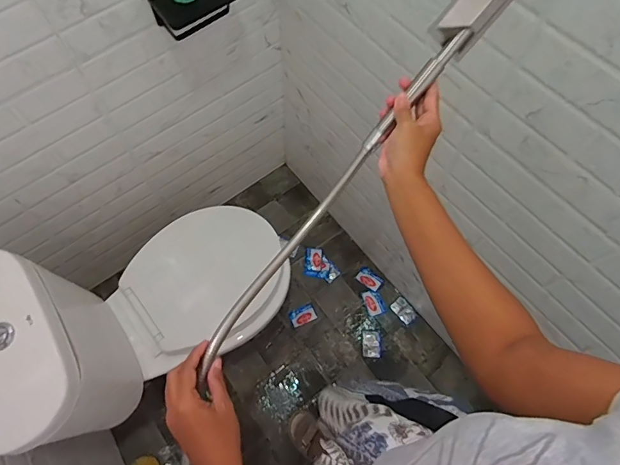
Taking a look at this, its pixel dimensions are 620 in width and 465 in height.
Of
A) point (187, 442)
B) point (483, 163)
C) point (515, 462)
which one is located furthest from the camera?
point (483, 163)

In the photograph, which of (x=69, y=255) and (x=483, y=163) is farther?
(x=69, y=255)

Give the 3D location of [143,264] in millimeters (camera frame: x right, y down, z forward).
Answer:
(-438, 84, 1059)

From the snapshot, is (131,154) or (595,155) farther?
(131,154)

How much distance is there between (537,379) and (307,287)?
1.139m

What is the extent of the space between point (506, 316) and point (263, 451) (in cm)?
106.7

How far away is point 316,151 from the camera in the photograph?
53.62 inches

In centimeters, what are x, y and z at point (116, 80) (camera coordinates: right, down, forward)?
(-42.6, -33.4, 88.5)

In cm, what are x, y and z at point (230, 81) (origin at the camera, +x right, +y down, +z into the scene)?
(-22.4, -42.4, 115.5)

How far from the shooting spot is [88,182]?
3.534 feet

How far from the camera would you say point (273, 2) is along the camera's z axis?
3.421 feet

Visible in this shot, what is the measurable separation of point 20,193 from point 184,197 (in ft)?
1.721

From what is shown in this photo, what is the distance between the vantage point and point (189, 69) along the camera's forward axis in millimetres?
1008

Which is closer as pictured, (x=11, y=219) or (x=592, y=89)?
(x=592, y=89)

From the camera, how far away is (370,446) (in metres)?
0.458

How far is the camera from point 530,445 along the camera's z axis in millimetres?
263

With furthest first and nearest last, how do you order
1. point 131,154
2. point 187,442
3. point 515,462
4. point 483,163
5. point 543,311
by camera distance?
point 131,154, point 543,311, point 483,163, point 187,442, point 515,462

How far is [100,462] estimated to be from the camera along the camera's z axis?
113.4cm

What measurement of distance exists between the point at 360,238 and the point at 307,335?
15.42 inches

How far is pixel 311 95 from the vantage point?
1.171 meters

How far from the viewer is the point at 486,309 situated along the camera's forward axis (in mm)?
442

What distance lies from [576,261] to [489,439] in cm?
60.6

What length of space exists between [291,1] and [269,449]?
1.242m
